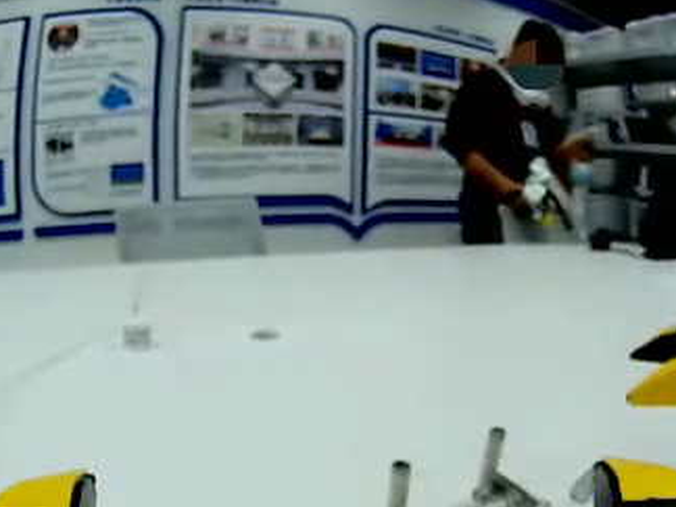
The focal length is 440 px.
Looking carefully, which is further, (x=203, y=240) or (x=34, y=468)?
(x=203, y=240)

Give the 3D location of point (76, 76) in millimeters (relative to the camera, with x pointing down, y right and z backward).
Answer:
(-901, -1309, -1813)

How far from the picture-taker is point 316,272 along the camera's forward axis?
982mm

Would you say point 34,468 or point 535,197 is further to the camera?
point 535,197

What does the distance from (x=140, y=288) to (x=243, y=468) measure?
23.97 inches

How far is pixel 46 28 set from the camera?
5.558ft

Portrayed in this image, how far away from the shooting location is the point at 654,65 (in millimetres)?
1926

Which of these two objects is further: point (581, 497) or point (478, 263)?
point (478, 263)

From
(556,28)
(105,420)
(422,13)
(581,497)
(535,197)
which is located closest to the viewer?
(581,497)

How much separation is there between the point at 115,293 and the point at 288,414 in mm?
547

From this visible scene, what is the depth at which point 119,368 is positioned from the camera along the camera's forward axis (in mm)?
464

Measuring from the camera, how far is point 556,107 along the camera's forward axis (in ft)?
9.004

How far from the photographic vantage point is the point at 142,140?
2.007 meters

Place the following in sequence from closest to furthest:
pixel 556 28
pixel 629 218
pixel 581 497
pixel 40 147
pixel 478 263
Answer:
pixel 581 497
pixel 478 263
pixel 40 147
pixel 629 218
pixel 556 28

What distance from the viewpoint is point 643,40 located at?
6.082 ft

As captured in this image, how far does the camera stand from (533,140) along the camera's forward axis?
156.4cm

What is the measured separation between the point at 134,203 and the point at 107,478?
2.017 meters

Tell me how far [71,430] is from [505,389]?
439 mm

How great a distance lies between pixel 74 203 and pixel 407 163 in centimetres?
184.9

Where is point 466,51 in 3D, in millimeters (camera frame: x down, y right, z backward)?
(-1294, 813, -2531)

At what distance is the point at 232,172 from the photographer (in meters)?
2.204

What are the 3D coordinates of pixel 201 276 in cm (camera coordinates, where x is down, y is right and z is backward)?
(4.9, -29.7, -93.0)

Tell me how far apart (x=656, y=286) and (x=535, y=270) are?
0.323 m
